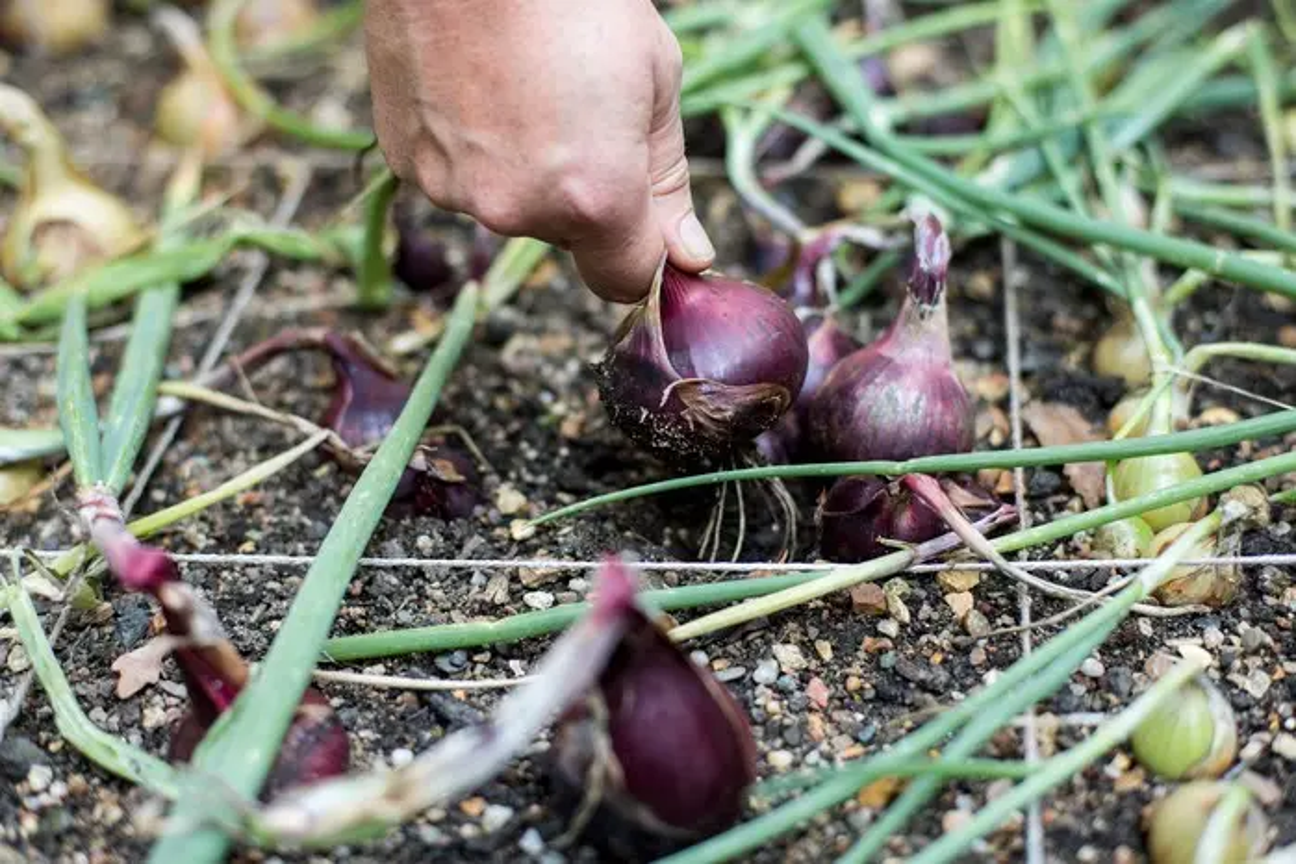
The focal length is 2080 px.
true length of the red onion located at <655, 748>: 6.6 centimetres.
breadth of the red onion located at <655, 748>: 4.5 centimetres.
viewer distance to the onion bulb located at <900, 377>: 55.8 centimetres.
